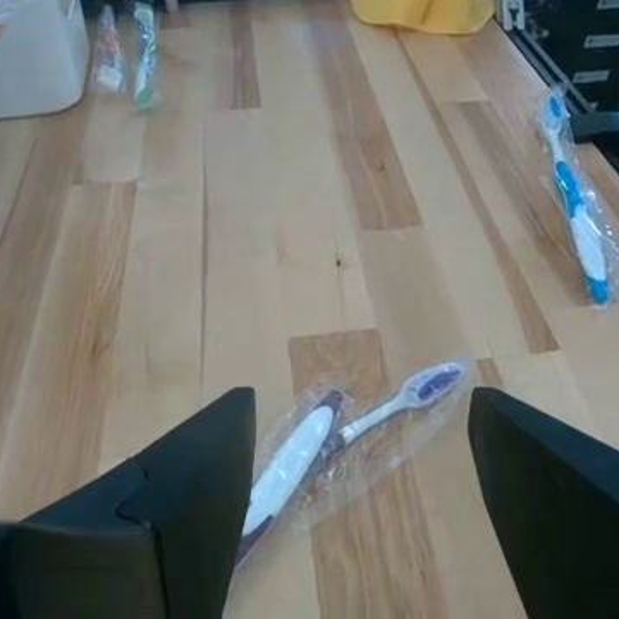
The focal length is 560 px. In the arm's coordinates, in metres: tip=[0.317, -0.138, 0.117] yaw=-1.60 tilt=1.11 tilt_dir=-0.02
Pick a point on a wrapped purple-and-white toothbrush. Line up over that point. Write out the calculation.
Wrapped purple-and-white toothbrush: at (327, 437)
Going straight down, the gripper lands at: (357, 607)
Offset right in the picture ≈ -0.011 m
Offset up in the picture ≈ 0.065 m
Picture right, in the arm's axes = (cos(yaw), sin(yaw)) = (cos(-1.60), sin(-1.60)) = (-0.029, -1.000)
Picture up, in the arm's axes = (-sin(yaw), cos(yaw)) = (1.000, -0.029)
Move = offset right * picture right + offset up * picture up = -0.011 * (-0.029, -1.000) + 0.065 * (1.000, -0.029) = (0.065, 0.009) m
Target = tip + move = (0.317, -0.138) + (0.065, 0.009) = (0.382, -0.129) m
Distance to move = sqrt(0.065^2 + 0.009^2) = 0.066 m
Lined up before moving (within 0.02 m)? 0.066 >= 0.02, so no
